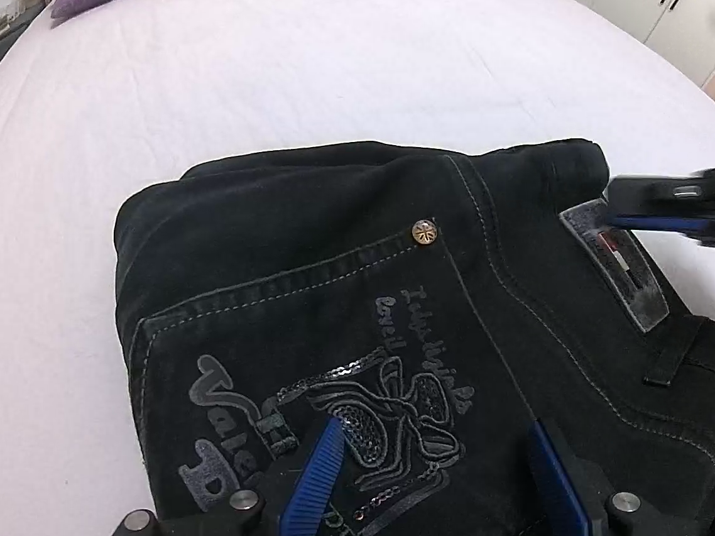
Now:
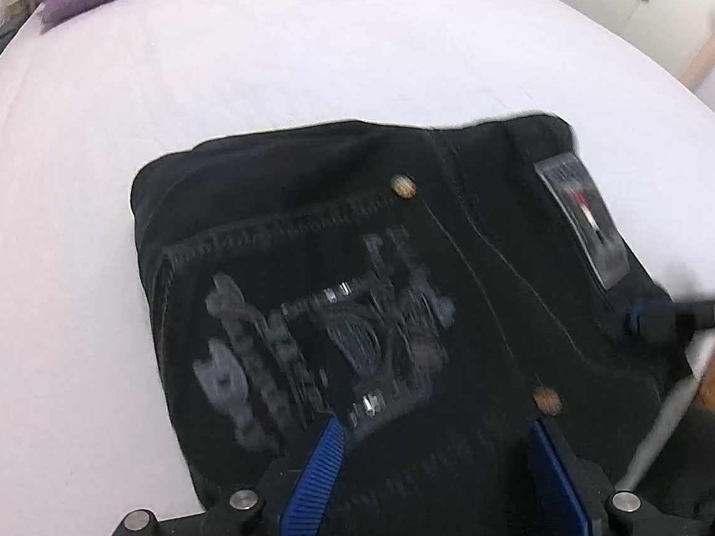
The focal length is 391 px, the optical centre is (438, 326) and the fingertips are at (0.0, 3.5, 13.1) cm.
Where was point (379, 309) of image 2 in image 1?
[387, 393]
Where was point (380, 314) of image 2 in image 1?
[387, 399]
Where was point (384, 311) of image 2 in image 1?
[392, 396]
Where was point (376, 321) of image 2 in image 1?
[383, 408]
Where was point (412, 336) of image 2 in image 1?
[424, 428]
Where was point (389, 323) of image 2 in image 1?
[398, 412]
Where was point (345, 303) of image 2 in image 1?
[348, 382]
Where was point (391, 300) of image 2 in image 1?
[400, 381]
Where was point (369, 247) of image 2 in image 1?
[380, 312]
